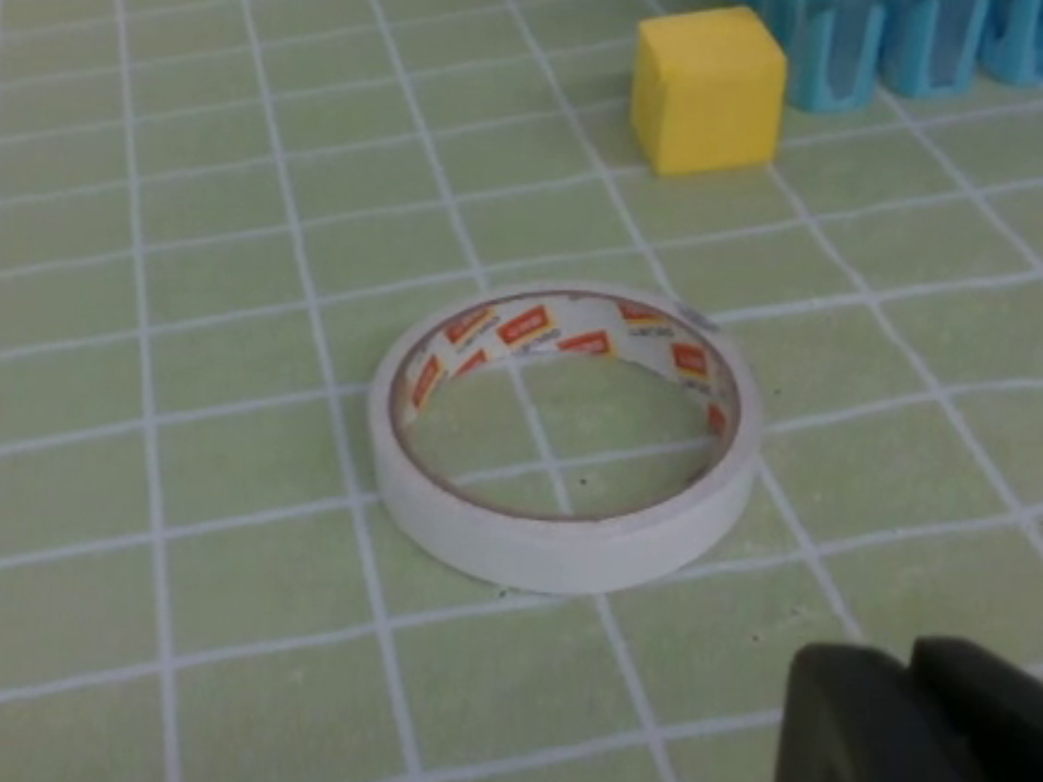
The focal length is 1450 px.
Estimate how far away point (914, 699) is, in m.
0.102
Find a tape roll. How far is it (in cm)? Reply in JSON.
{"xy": [528, 552], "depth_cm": 33.0}
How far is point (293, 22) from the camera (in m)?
0.575
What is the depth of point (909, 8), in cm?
46.3
